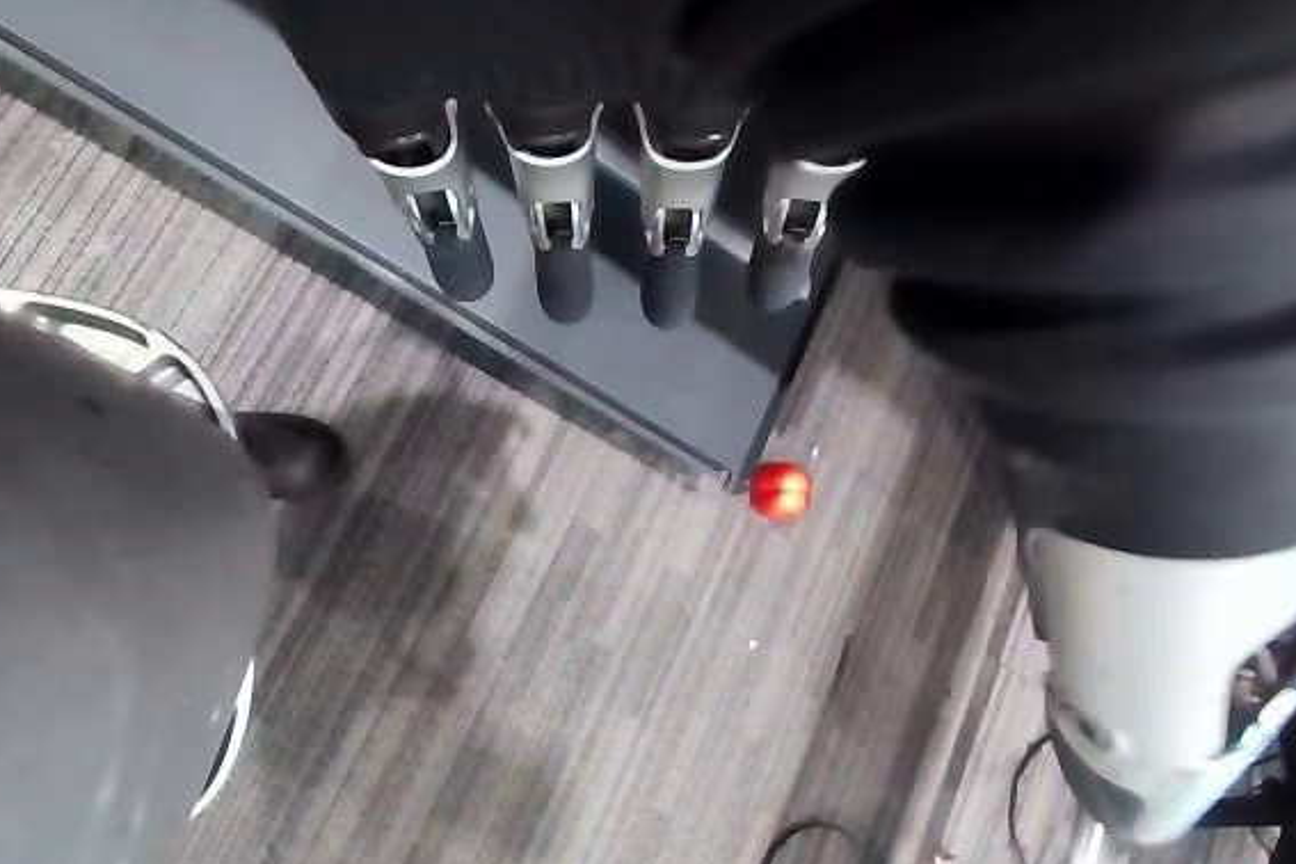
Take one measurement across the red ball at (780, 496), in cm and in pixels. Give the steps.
Actual span ≈ 5.7 cm
Edges: (780, 460), (780, 522)
Span in pixels = 522 - 460 = 62 px
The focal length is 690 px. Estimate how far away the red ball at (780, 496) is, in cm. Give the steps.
Distance from the camera = focal length × actual span / span in pixels = 690 × 5.7 / 62 = 63.4 cm
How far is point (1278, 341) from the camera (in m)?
0.066
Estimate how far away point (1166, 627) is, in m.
0.099
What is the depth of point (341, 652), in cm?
55.1
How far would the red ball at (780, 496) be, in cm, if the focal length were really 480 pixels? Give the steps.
Distance from the camera = focal length × actual span / span in pixels = 480 × 5.7 / 62 = 44.1 cm
